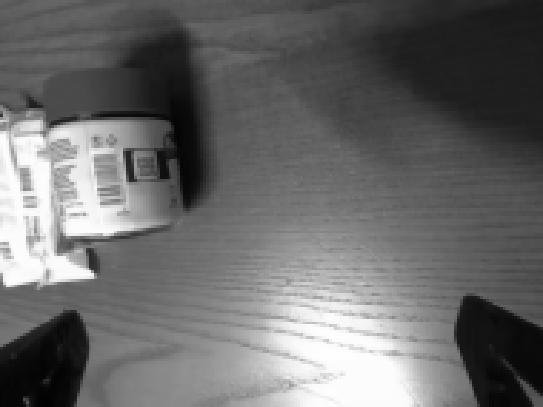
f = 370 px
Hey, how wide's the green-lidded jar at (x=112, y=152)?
6.3 cm
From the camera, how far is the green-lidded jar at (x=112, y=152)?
17.9 cm
